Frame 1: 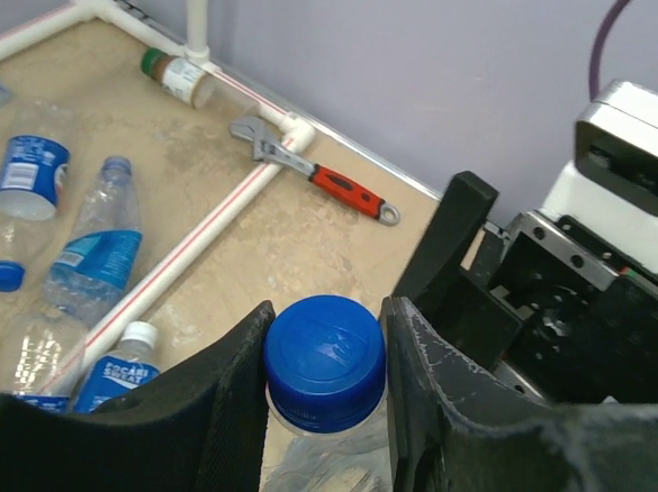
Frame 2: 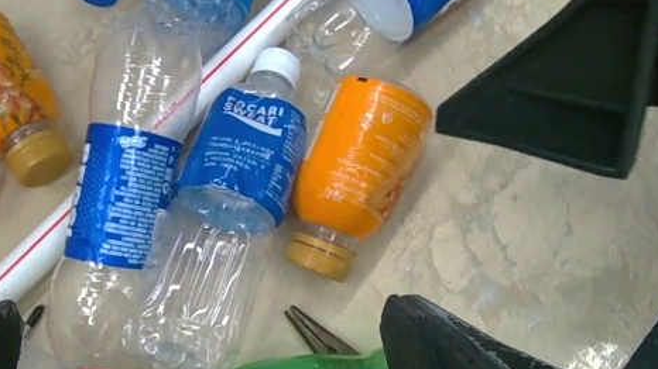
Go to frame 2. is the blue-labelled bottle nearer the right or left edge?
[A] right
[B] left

B

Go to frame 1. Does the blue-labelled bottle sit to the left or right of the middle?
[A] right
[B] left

B

